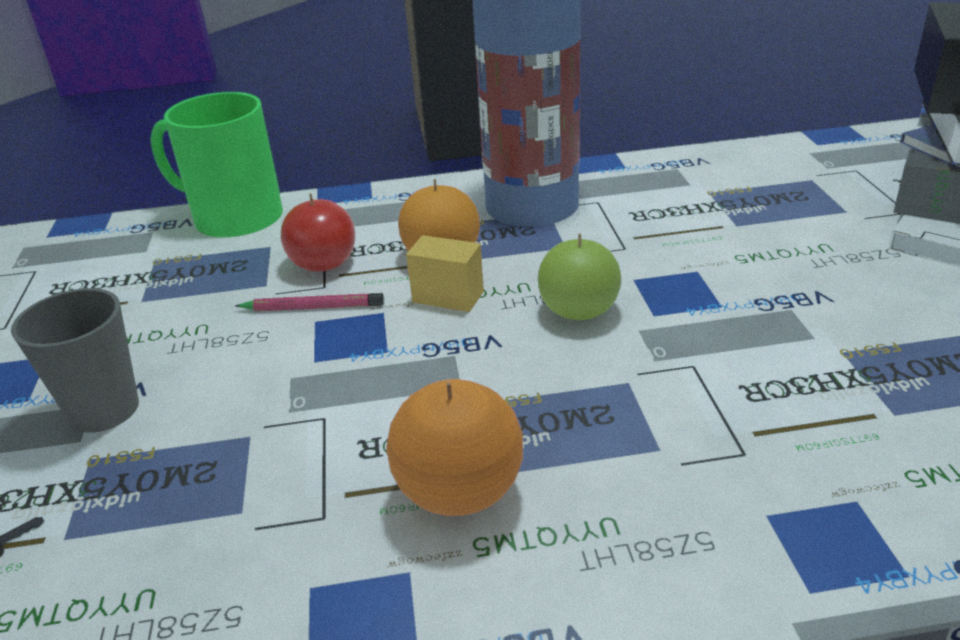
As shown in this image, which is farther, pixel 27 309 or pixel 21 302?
pixel 21 302

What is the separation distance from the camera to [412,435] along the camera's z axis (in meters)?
0.461

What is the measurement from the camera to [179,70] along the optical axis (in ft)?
11.046

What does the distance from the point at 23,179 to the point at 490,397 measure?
2.725 m

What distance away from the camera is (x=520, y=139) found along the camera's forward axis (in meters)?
0.726

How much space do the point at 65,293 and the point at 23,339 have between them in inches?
1.65

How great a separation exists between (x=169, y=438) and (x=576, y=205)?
413mm

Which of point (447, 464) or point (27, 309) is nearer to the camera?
point (447, 464)

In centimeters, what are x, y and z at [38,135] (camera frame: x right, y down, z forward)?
(-156.4, -65.4, 303.3)

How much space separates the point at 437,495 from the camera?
45.9cm

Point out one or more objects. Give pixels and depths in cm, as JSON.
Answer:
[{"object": "block", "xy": [445, 273], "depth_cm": 65.3}, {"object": "cup", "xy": [82, 362], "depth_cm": 53.6}]

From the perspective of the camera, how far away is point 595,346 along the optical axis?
24.41 inches

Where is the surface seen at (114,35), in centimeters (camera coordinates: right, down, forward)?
(-139.1, -108.3, 325.9)

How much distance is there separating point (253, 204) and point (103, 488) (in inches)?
12.89

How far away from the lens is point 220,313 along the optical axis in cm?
68.5

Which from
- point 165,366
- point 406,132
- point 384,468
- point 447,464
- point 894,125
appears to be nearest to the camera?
point 447,464

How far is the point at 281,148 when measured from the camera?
9.215 ft

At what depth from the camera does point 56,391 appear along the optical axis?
1.804 feet
